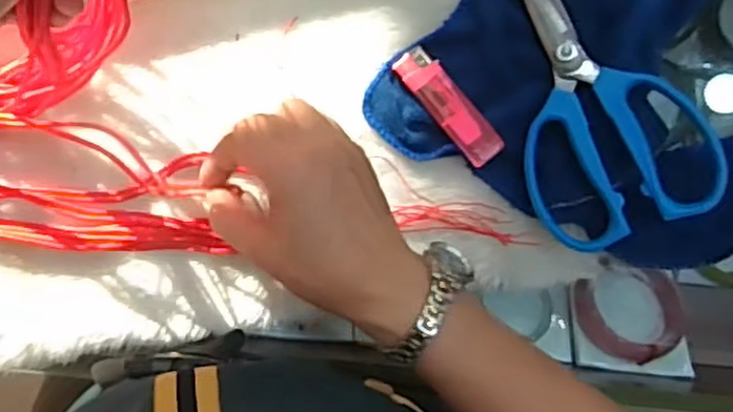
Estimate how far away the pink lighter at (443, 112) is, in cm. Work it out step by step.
Edges: (404, 53), (492, 159)
True span: about 8.2 cm
Span in pixels = sqrt((492 - 404)^2 + (159 - 53)^2) = 138 px
Focal length: about 740 px
Distance from the camera = focal length * true span / span in pixels = 740 * 8.2 / 138 = 44.0 cm
